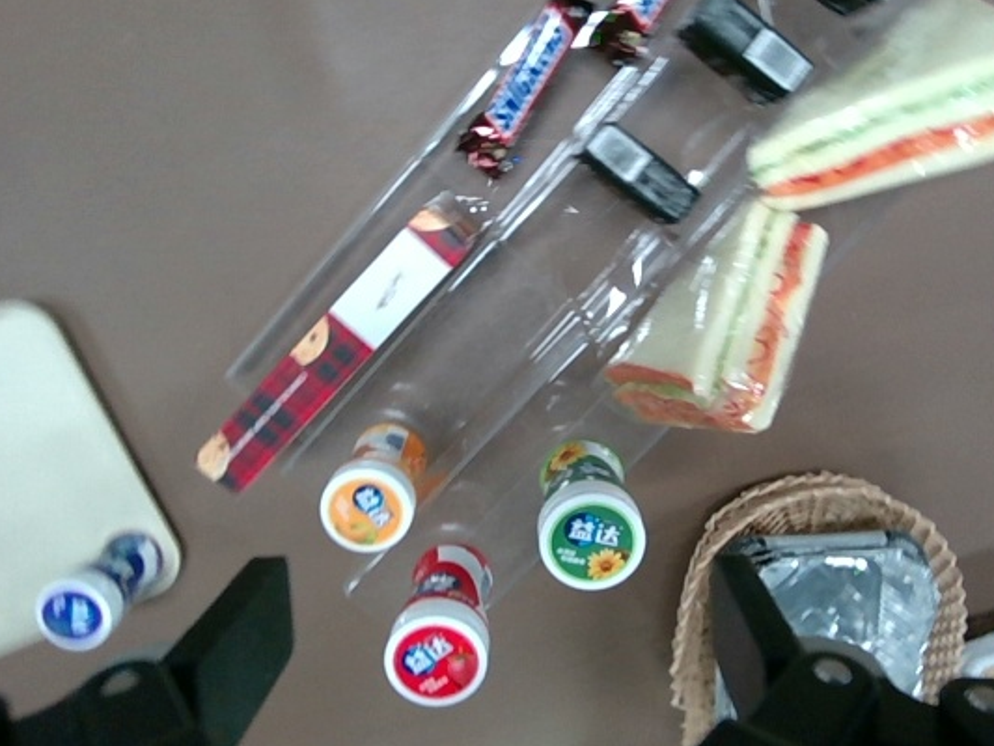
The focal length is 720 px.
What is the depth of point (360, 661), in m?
0.638
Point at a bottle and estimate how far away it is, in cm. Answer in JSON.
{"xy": [82, 608], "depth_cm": 52.9}
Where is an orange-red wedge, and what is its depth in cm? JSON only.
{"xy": [720, 323], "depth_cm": 34.6}
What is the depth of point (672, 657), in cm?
64.0
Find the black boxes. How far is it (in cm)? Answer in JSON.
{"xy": [741, 41], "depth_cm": 40.6}
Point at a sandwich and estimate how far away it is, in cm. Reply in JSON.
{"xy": [920, 97], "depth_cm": 33.5}
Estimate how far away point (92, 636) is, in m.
0.534
